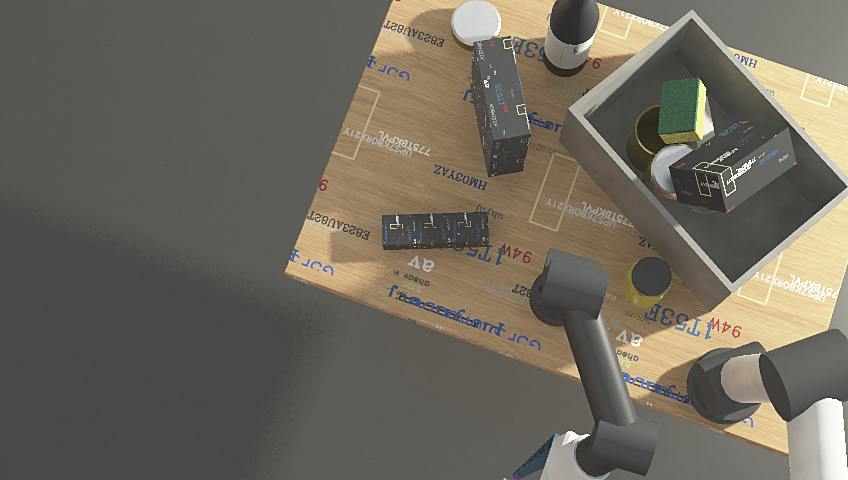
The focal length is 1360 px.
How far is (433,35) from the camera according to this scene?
2.337 meters

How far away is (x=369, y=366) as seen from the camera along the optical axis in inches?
116.49

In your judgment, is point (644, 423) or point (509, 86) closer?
point (644, 423)

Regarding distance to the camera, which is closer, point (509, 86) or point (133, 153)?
point (509, 86)

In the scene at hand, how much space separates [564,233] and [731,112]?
1.142 ft

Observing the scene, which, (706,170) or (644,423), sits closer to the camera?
(644,423)

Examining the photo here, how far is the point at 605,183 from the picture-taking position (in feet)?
7.317

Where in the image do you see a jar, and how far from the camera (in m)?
(647, 282), 2.136 m

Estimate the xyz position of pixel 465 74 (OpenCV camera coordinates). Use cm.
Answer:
(7.1, -28.2, 232.1)

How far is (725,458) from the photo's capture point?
9.539 feet

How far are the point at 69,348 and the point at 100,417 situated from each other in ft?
0.553

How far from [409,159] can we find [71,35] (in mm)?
1208

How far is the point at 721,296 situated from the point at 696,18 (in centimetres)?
44.3

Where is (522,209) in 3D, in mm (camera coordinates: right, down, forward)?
(164, -51, 2266)

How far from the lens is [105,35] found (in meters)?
3.138

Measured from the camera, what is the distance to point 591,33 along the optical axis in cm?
215.1

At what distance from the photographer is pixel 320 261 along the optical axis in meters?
2.249

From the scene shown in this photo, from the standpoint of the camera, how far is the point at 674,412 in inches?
86.15
